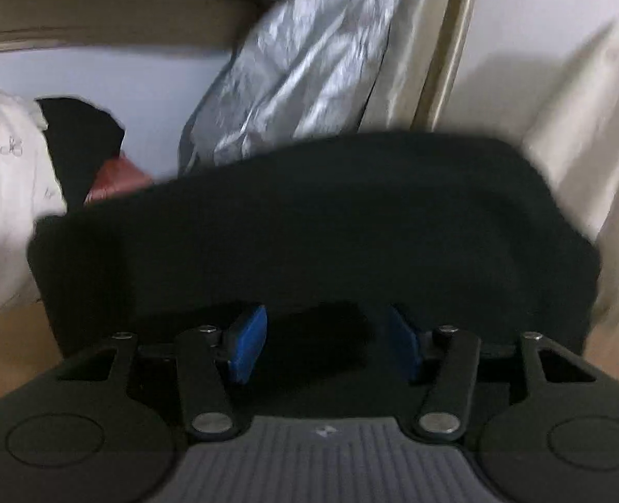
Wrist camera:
Estimate depth: the spot at pixel (x=468, y=116). Tell me briefly. -> About 1004 mm.
What's the depth of the spot at pixel (x=247, y=212) in this frame? Answer in a sentence. -> Its depth is about 175 mm.
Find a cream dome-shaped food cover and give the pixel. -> I don't see any cream dome-shaped food cover in this image.
